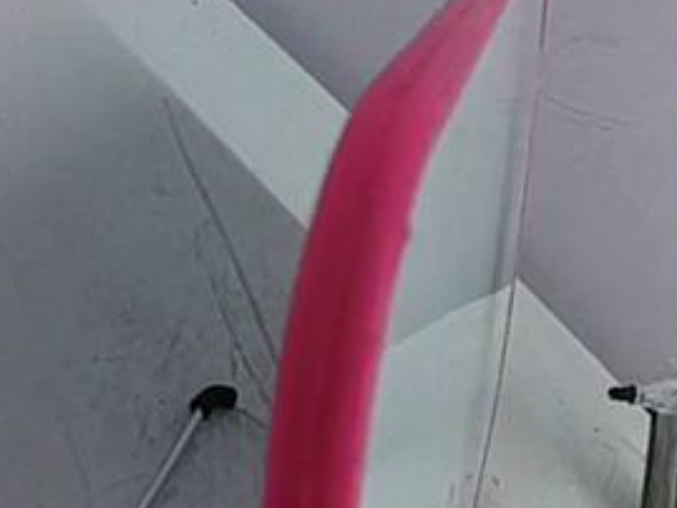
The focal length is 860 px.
- From the camera's point of view, is the spot at (514, 335) more than 26 cm away?
- yes
- what is distance between the spot at (451, 69) and the spot at (514, 335)
- Taking depth into account, the spot at (451, 69) and the spot at (514, 335) are 58.8 cm apart.
- From the camera, how far is the spot at (262, 104)?
- Looking through the camera, the spot at (262, 104) is about 62.1 cm away.
